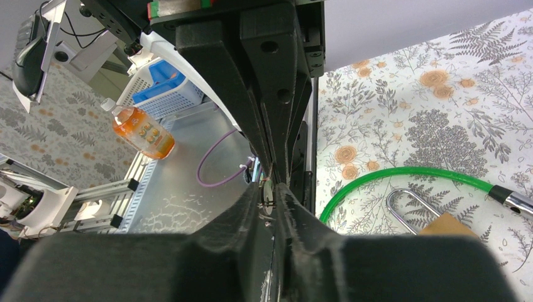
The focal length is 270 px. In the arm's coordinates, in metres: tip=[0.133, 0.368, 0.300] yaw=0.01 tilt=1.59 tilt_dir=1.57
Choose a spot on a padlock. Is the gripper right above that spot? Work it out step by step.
Padlock: pixel (445, 226)
Where the gripper would land: (371, 301)
Gap right in the image: about 0.114 m
Gap up in the image: about 0.073 m
Image right, in the arm's axes = (cos(yaw), sin(yaw)) = (cos(0.01), sin(0.01)) = (1.000, 0.010)
Image up, in the arm's axes = (-sin(yaw), cos(yaw)) = (-0.010, 1.000)
Move = gap right * image right + gap up * image up = 0.114 * (1.000, 0.010) + 0.073 * (-0.010, 1.000) = (0.113, 0.074) m
Goal = tip + move = (0.133, 0.368) + (0.113, 0.074) = (0.246, 0.442) m
Distance to move = sqrt(0.113^2 + 0.074^2) = 0.135 m
Lined up (within 0.02 m)? 0.135 >= 0.02, so no
